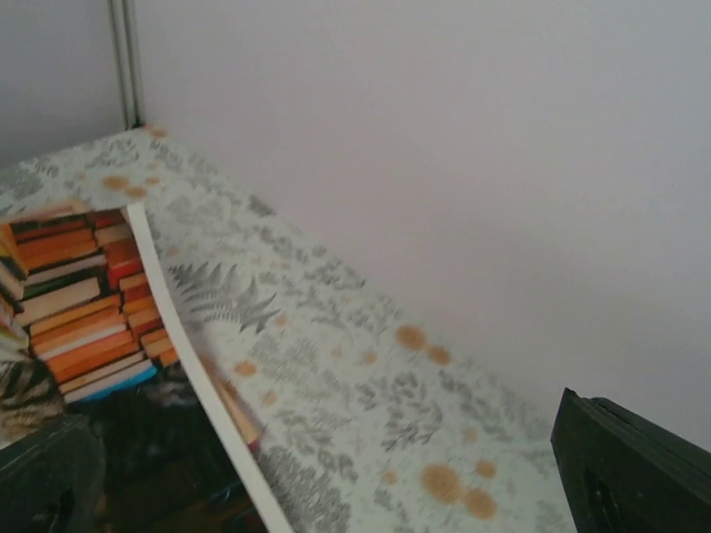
Q: Which has the larger depth value, the spot at pixel (512, 94) or the spot at pixel (48, 143)?
A) the spot at pixel (48, 143)
B) the spot at pixel (512, 94)
A: A
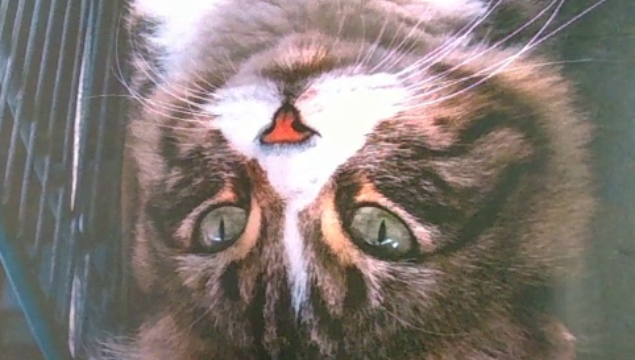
Q: Which has the larger depth value, the spot at pixel (193, 263) or the spot at pixel (12, 13)?
A) the spot at pixel (12, 13)
B) the spot at pixel (193, 263)
A: A
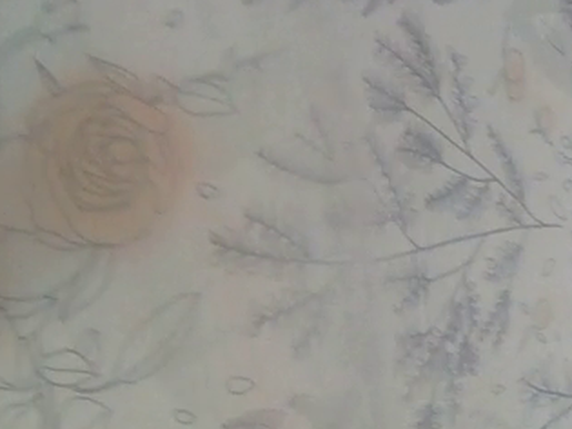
Q: Which has the larger depth value, the spot at pixel (144, 171) or the spot at pixel (480, 217)?
A) the spot at pixel (480, 217)
B) the spot at pixel (144, 171)
A: A
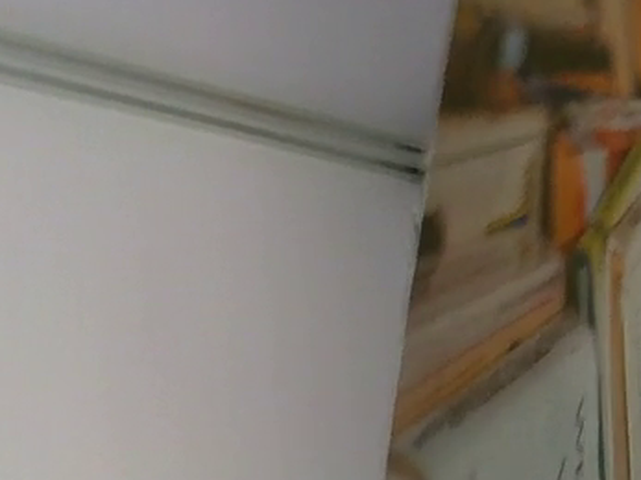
Q: Which has the larger depth value, the spot at pixel (124, 468) or the spot at pixel (205, 196)?
A) the spot at pixel (205, 196)
B) the spot at pixel (124, 468)
A: A
